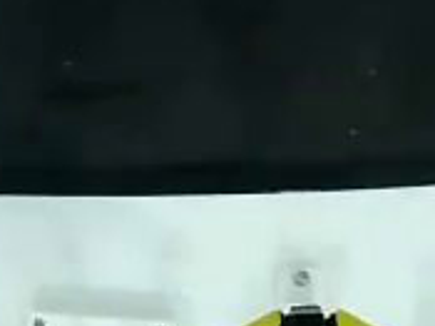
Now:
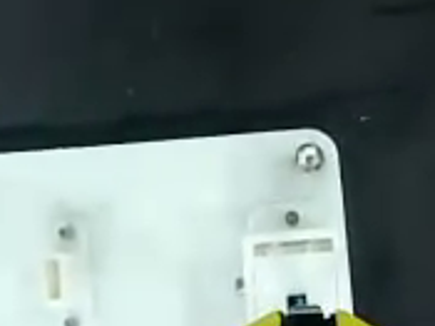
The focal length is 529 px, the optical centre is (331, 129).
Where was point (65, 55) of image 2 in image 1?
[274, 91]
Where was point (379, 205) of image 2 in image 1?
out of view
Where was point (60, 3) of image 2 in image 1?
[260, 32]
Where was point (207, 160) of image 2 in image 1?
out of view
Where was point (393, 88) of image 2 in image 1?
out of view
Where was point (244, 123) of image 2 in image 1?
out of view
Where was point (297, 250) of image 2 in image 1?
out of view
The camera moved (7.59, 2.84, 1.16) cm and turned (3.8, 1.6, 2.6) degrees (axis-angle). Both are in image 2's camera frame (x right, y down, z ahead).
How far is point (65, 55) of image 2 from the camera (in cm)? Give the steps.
Match in image 1: (274, 91)
Lens distortion: too large to triangulate
Depth ≈ 18.5 cm
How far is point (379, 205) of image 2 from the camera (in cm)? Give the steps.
Match in image 1: out of view, so can't triangulate
Depth ≈ 17.6 cm
